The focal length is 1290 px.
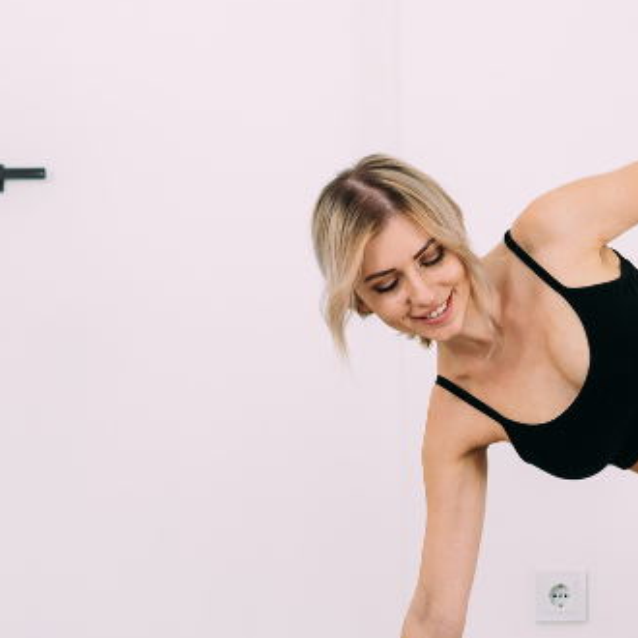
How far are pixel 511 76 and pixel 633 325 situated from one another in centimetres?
115

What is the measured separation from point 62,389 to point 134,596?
18.2 inches

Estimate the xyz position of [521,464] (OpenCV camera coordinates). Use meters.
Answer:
(0.41, 0.30, 2.59)

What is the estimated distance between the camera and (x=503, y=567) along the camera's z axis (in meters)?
2.57

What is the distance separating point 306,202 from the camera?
2.79 meters

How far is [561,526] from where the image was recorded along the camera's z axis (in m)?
2.57

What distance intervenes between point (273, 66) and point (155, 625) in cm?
121

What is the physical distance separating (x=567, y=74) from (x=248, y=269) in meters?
0.79

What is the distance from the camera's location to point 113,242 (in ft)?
9.35

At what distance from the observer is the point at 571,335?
1.74 metres

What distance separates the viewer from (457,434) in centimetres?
184

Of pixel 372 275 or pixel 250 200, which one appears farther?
pixel 250 200

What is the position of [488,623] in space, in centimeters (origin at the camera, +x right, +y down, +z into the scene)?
(34, 62, 256)

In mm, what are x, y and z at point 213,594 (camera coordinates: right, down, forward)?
(-221, 576, 2693)

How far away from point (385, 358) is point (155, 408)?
497 millimetres

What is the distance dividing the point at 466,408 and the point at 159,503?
3.60 ft

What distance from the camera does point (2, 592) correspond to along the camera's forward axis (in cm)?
277

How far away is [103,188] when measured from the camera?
287 centimetres

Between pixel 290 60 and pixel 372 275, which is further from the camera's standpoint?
pixel 290 60

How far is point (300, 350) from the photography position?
2749 mm

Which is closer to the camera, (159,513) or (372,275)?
(372,275)
